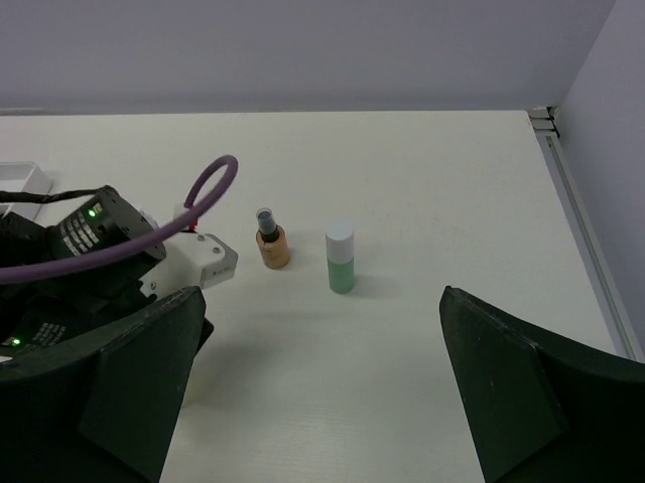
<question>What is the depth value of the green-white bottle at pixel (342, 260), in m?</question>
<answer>0.432 meters or so.</answer>
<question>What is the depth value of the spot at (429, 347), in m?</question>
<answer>0.450 meters or so.</answer>
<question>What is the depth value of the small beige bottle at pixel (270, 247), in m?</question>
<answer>0.480 meters or so.</answer>
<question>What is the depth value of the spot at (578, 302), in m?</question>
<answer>0.470 meters or so.</answer>
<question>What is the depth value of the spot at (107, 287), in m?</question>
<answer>0.231 meters or so.</answer>
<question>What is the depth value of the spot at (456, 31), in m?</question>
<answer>0.599 meters or so.</answer>
